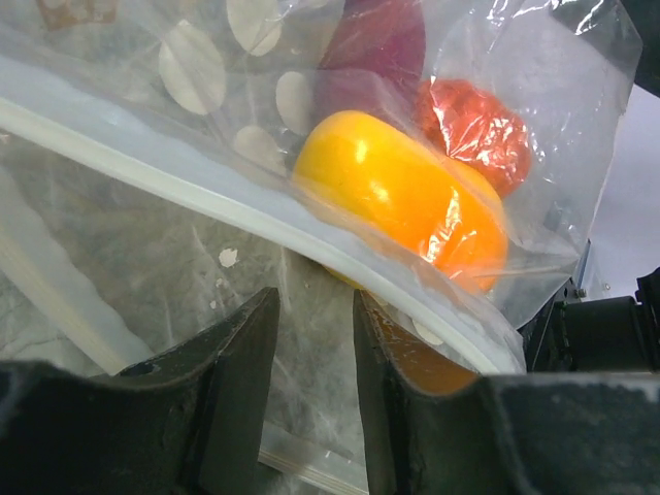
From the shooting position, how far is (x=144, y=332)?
0.390 feet

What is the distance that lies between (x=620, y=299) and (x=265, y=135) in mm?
330

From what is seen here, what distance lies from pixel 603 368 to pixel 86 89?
1.283 feet

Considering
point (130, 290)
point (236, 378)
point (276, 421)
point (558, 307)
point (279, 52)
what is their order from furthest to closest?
point (558, 307), point (279, 52), point (276, 421), point (130, 290), point (236, 378)

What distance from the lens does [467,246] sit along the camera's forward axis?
154 millimetres

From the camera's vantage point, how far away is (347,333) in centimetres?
18.0

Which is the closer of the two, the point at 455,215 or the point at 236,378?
the point at 236,378

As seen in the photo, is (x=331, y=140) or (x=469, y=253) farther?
(x=469, y=253)

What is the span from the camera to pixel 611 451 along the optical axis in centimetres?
3.1

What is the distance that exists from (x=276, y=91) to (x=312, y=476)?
0.154 metres

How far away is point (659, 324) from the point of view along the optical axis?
1.003 feet

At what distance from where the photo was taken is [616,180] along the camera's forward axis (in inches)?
21.34

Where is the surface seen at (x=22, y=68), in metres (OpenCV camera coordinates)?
(-0.084, -0.050, 0.110)

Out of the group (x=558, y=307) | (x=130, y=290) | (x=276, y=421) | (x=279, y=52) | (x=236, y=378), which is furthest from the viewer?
(x=558, y=307)

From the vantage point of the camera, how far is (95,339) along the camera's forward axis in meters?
0.109

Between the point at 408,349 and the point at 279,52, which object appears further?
the point at 279,52

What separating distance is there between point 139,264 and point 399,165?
8.9 centimetres

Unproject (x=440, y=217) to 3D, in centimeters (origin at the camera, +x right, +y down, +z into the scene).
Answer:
(4.0, -1.2, 14.6)

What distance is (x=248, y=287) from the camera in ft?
0.488

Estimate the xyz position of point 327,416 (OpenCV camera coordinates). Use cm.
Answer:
(-0.1, 6.6, 16.0)

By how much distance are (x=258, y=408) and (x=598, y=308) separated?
33.4 centimetres

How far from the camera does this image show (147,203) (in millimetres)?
129

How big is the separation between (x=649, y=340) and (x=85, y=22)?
39.7 centimetres
